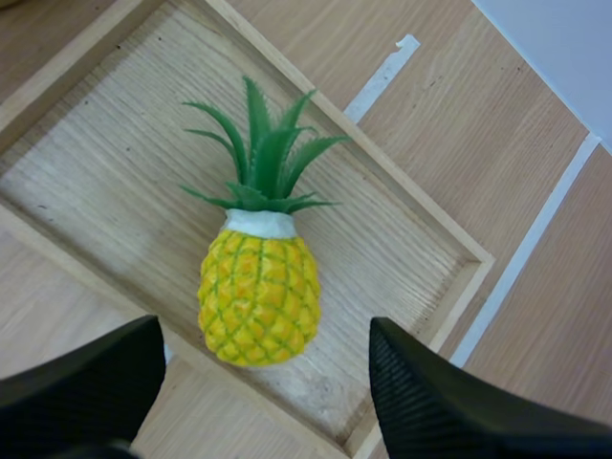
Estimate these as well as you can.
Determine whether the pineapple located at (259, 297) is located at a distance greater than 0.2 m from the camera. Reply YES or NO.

NO.

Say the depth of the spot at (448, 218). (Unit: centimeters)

23.2

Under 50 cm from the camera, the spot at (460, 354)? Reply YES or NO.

YES.

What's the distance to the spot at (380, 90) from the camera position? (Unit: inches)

9.8

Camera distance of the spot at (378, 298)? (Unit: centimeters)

23.4

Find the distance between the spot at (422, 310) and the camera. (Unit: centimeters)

24.2

